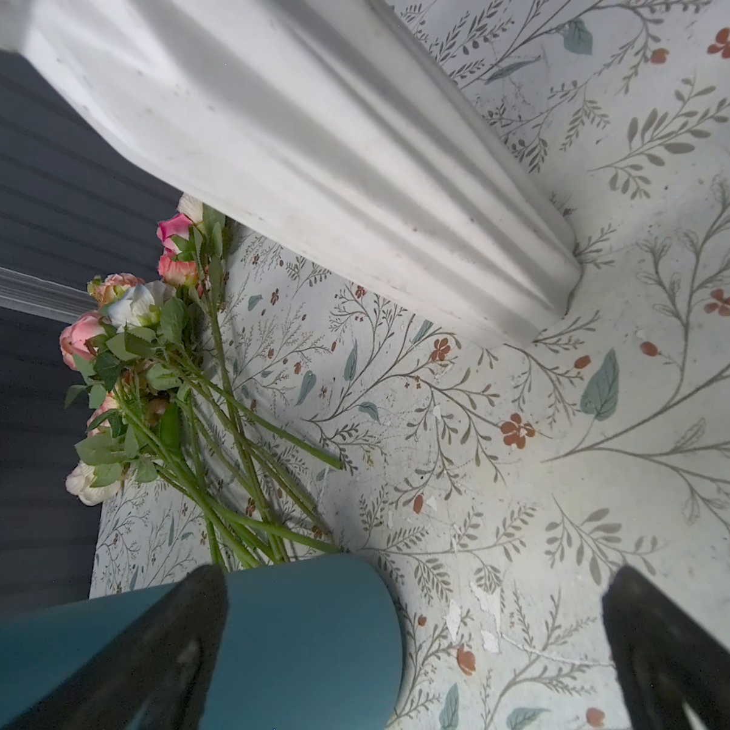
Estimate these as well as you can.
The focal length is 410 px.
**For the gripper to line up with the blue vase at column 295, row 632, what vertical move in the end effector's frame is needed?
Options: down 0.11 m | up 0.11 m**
down 0.11 m

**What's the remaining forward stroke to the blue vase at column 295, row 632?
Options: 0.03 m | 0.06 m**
0.06 m

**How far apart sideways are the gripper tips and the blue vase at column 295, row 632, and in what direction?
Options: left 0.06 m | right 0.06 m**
left 0.06 m

